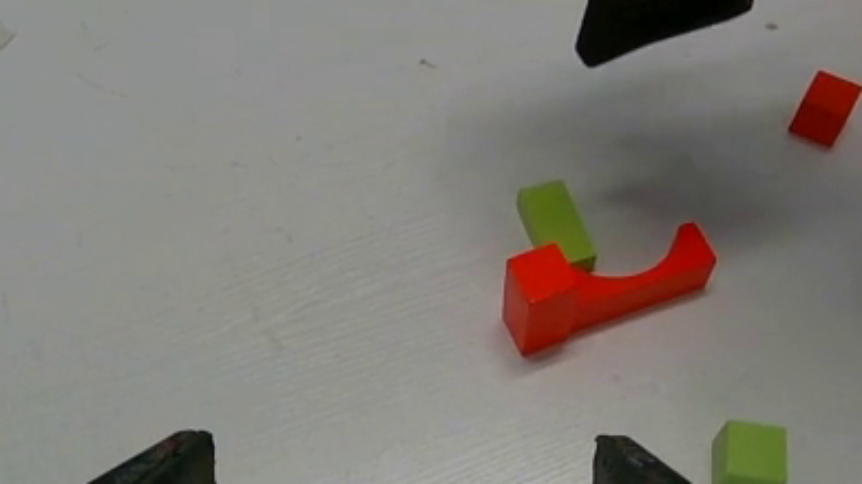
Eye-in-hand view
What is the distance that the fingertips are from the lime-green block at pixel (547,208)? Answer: 0.31 m
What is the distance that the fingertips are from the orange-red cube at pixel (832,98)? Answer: 0.40 m
